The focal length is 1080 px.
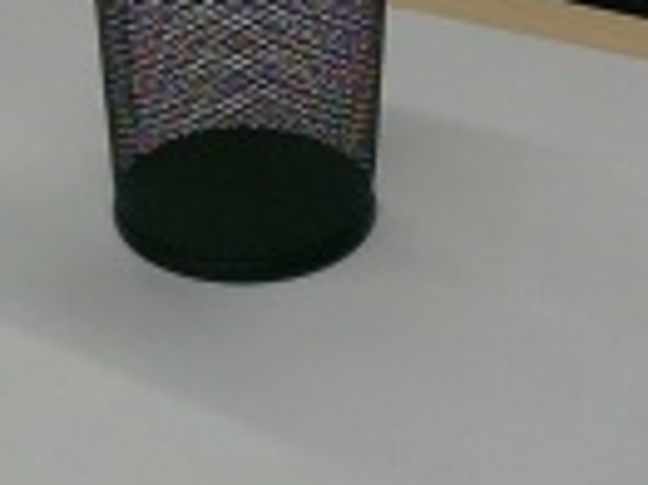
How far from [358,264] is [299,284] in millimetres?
20

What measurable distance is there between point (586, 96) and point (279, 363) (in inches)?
7.56

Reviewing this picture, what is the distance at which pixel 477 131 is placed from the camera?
39.5cm

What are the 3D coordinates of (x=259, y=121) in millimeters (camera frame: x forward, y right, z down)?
(287, -17, -31)

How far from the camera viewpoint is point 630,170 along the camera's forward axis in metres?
0.373

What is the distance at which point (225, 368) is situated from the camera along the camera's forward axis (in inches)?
11.16

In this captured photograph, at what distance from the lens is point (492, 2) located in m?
0.545

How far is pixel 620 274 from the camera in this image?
0.325 metres

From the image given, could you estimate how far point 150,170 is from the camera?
303 millimetres

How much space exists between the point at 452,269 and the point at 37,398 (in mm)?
128

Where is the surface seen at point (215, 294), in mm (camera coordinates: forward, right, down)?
(309, -32, 15)

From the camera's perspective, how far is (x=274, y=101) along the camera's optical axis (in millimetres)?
285

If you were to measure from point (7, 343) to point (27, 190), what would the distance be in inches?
3.17

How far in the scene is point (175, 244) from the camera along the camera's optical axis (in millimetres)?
313

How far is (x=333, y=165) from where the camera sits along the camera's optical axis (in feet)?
1.006

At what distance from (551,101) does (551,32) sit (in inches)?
4.25

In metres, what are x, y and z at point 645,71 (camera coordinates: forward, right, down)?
(0.438, 0.124, -0.065)
